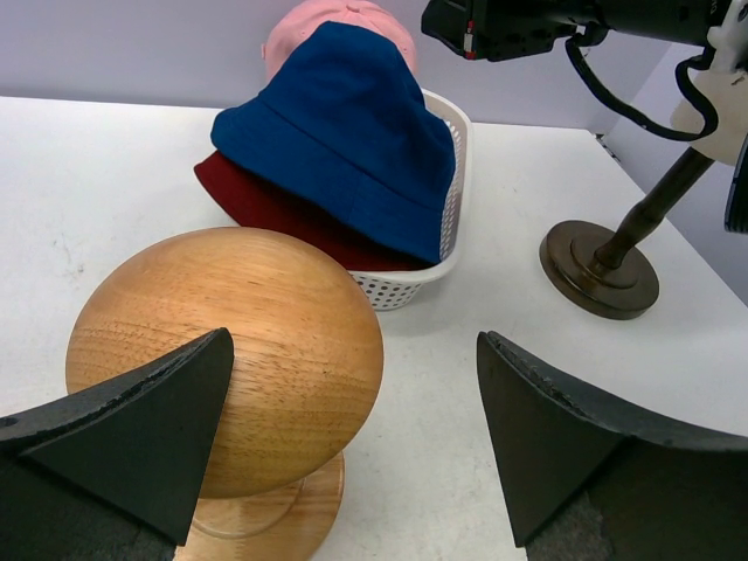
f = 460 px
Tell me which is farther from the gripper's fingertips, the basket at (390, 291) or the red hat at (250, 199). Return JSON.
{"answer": "basket"}

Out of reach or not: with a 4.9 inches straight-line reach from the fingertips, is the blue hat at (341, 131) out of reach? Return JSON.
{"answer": true}

